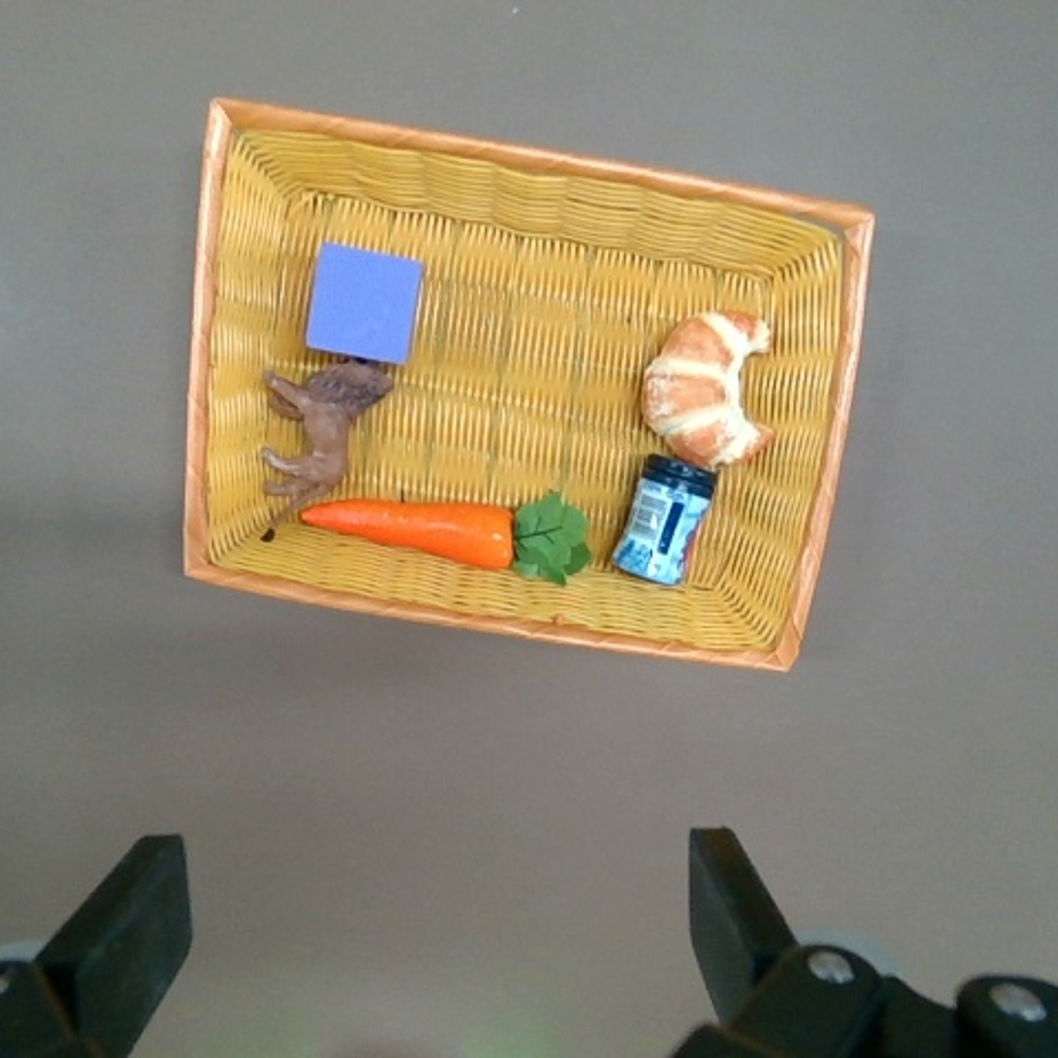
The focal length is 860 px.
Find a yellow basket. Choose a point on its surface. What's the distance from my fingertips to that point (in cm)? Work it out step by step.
Where the fingertips would meet: at (442, 843), depth ≈ 16.4 cm
Yellow basket: at (565, 263), depth ≈ 55.5 cm
Ahead = object depth - fingertip depth = 55.5 - 16.4 = 39.1 cm
Right of the fingertips ≈ 5.4 cm
Down from the fingertips ≈ -23.5 cm
Straight-line distance = √(ahead² + right² + down²) = √(39.1² + 5.4² + (-23.5)²) = 45.9 cm
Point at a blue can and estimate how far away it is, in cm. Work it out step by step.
Pixel: (677, 490)
Edges: (644, 578), (684, 464)
Span in the image = √((684 - 644)² + (578 - 464)²) = 121 px
Physical span ≈ 7.7 cm
Distance = focal length × physical span / span in the image = 860 × 7.7 / 121 = 54.7 cm
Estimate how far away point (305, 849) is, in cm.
61.8
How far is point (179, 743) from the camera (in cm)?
60.5
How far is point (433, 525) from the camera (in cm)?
55.9
